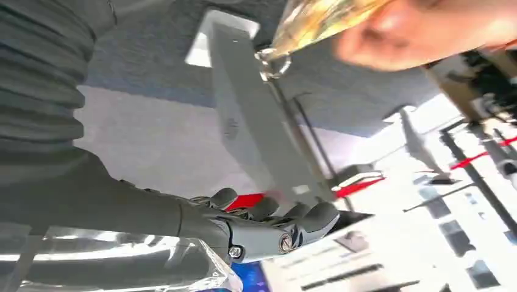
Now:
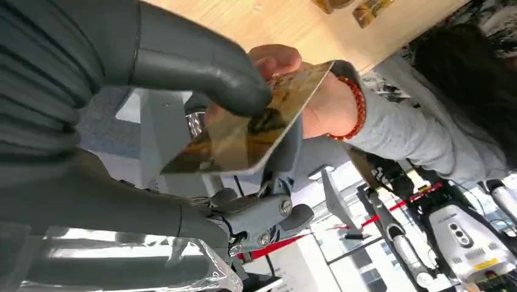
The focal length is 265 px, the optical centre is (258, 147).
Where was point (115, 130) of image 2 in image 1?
[187, 77]
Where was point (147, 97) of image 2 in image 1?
[215, 34]
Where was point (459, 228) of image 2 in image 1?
out of view
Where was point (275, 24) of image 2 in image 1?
out of view
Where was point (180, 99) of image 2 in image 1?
[247, 34]
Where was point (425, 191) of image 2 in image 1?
out of view
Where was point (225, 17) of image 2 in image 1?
out of view
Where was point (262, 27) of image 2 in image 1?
out of view
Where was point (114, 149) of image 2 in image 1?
[188, 98]
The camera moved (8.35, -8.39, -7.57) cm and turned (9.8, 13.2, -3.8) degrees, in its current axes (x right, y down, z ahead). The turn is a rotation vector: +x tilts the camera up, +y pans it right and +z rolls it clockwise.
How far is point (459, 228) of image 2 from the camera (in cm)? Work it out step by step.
In image 1: out of view, so can't triangulate
Depth: about 135.6 cm
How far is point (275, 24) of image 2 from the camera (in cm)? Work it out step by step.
In image 1: out of view, so can't triangulate
Depth: about 35.8 cm
